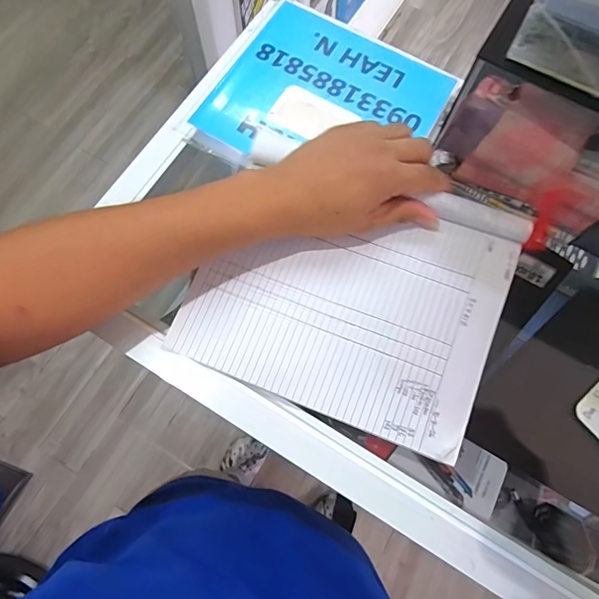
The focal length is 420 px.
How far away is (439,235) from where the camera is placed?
36.1 cm

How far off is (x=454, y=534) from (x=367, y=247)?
232mm

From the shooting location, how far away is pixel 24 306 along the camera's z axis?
26.1 centimetres

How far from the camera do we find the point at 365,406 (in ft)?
1.090

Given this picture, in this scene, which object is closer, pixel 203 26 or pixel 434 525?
pixel 434 525

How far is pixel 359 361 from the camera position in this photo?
1.113ft

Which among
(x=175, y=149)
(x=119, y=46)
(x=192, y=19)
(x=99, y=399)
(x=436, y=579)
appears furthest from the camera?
(x=119, y=46)

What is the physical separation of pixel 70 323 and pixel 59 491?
122.5 cm

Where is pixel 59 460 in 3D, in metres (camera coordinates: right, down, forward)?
(-0.731, 0.492, 1.268)

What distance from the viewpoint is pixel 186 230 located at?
0.977 feet

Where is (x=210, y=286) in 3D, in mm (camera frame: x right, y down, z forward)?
(-76, -11, 356)

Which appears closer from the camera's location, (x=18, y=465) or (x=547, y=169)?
(x=547, y=169)

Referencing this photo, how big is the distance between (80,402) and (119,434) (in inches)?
6.75

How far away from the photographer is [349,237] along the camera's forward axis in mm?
363

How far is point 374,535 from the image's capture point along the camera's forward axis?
1.224 meters

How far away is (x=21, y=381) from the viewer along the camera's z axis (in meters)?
1.326

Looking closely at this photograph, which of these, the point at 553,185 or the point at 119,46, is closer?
the point at 553,185

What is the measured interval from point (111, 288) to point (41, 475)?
1275 mm

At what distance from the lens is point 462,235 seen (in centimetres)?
35.9

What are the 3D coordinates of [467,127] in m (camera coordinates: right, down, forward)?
(0.138, -0.142, 0.342)

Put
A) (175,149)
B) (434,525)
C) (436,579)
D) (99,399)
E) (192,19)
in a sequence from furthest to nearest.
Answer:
(99,399) > (436,579) > (192,19) > (175,149) > (434,525)

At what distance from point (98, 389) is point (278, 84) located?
122.7cm

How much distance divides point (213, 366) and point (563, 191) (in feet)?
1.007
